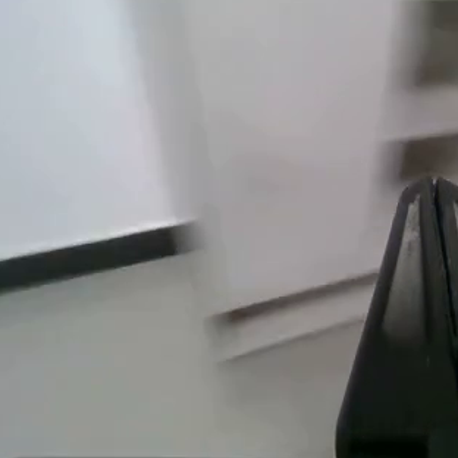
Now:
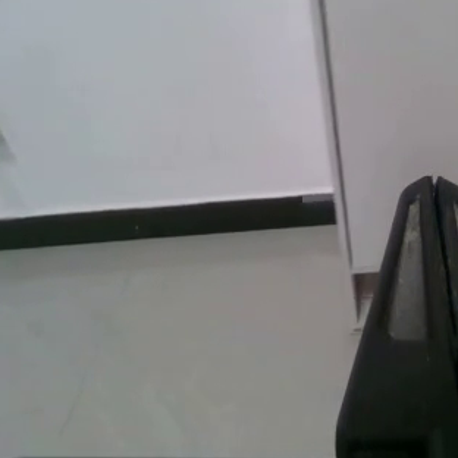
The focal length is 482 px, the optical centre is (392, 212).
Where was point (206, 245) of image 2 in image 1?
[38, 302]
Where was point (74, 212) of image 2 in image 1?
out of view
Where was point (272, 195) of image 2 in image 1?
[110, 237]
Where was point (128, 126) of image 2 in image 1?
out of view
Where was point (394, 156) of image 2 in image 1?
[258, 213]
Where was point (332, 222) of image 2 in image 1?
[182, 252]
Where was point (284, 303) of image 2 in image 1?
[150, 345]
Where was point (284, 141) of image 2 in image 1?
[117, 183]
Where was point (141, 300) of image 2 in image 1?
out of view
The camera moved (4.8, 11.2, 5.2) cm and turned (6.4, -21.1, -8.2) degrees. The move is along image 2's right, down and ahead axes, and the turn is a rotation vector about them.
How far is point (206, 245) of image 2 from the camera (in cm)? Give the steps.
In image 1: (38, 302)
Lens distortion: small
Without the rotation = (38, 302) rotated by (-6.4, 21.1, 8.2) degrees = (246, 306)
Parallax in y = 306 - 245 = 61 px
Pixels from centre = 306 - 212 = 94 px
Depth = (focal length * move down - pixels from centre * move ahead) / parallax = (482 * 11.2 - 94 * 5.2) / 61 = (5398.4 - 488.8) / 61 = 4909.6 / 61 = 80.5 cm
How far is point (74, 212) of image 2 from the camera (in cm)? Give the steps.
In image 1: out of view, so can't triangulate
Depth by eye: about 76.6 cm
